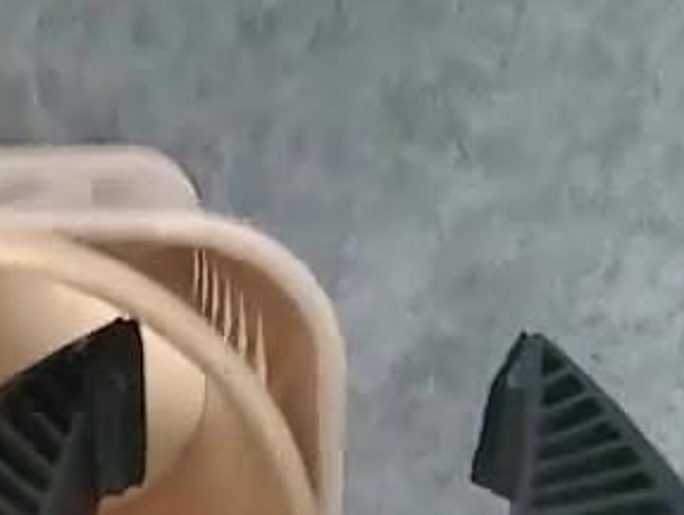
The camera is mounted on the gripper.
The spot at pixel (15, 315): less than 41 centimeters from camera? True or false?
True.
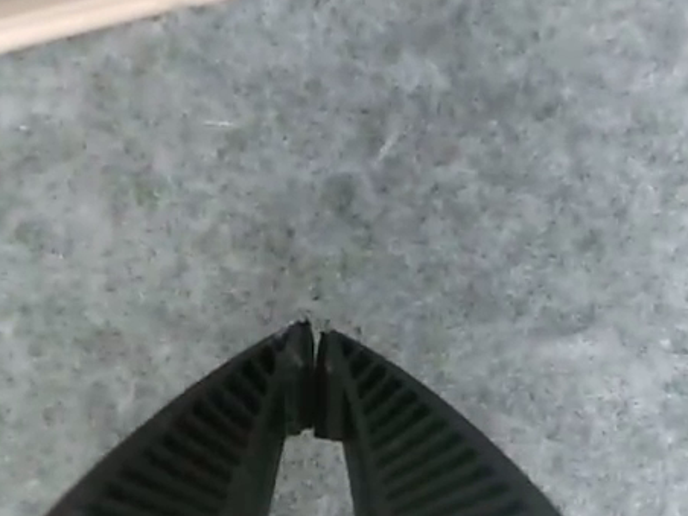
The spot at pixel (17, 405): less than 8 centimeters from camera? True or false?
False.
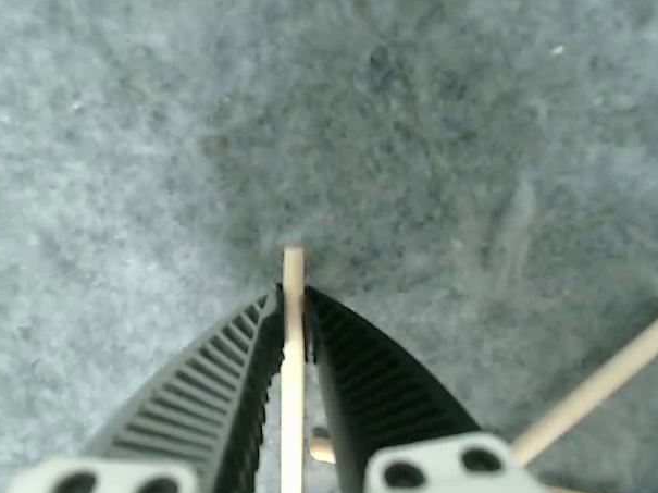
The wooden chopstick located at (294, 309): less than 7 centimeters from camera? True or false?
False.
